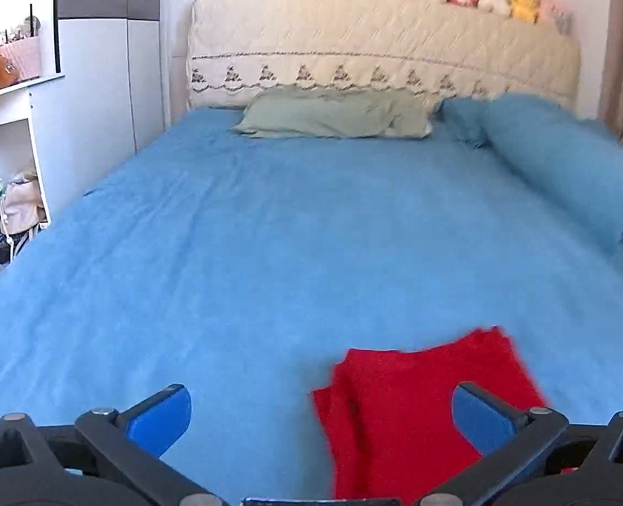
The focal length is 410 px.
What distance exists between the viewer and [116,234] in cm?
66.6

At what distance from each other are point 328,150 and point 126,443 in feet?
3.77

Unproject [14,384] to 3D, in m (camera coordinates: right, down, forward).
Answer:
(-0.336, 0.135, 0.349)

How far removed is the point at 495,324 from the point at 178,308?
41.0 cm

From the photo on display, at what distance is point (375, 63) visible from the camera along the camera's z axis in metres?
1.58

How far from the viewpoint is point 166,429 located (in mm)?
109

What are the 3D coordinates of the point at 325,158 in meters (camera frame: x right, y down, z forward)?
(0.037, -0.259, 1.098)

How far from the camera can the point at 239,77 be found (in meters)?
1.60

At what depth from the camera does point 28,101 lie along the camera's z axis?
0.74 meters

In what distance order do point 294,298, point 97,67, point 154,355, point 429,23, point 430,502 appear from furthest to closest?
1. point 429,23
2. point 97,67
3. point 294,298
4. point 154,355
5. point 430,502

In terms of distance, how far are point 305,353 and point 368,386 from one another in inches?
3.65

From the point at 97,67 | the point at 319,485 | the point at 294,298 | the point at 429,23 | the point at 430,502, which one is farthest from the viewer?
the point at 429,23

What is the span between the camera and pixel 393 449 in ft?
1.00

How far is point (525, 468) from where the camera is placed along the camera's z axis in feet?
0.21

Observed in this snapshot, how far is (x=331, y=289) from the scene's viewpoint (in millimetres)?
543

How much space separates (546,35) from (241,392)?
199.8 centimetres

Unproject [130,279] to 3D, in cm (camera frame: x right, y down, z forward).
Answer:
(-26.2, 3.3, 55.0)

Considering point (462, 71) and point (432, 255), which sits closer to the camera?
point (432, 255)

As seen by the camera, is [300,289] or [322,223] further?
[322,223]

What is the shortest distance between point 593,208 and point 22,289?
1068mm

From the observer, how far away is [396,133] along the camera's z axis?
1323 millimetres

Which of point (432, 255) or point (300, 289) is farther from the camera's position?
point (432, 255)

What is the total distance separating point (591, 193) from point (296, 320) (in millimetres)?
706
